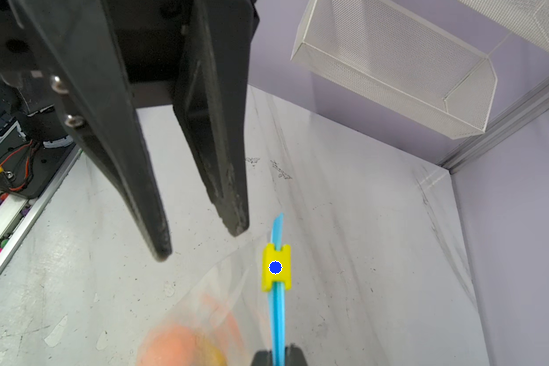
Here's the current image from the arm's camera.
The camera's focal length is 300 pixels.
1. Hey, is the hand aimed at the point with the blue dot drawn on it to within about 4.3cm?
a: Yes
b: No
a
